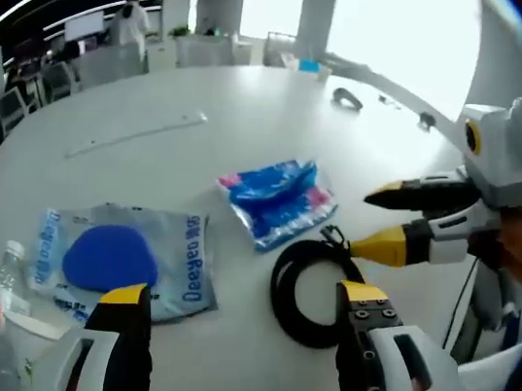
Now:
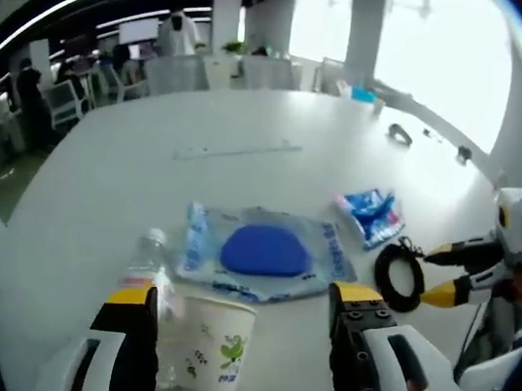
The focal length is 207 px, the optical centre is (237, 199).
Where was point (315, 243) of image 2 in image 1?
[169, 248]
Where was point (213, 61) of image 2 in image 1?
[159, 48]
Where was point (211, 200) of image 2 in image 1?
[78, 202]
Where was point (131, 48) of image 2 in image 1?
[80, 44]
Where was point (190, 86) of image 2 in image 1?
[122, 75]
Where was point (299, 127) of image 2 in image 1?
[212, 100]
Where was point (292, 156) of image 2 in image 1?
[186, 133]
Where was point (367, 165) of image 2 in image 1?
[292, 133]
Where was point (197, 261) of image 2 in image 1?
[46, 273]
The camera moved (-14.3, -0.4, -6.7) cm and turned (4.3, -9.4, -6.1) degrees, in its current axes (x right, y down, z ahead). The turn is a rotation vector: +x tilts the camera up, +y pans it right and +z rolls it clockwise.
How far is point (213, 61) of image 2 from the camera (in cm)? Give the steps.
Same point in image 1: (159, 48)
Lens distortion: too large to triangulate
Depth ≈ 243.2 cm
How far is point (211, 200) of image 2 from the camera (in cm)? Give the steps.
Same point in image 1: (78, 202)
Lens distortion: too large to triangulate
Depth ≈ 32.6 cm
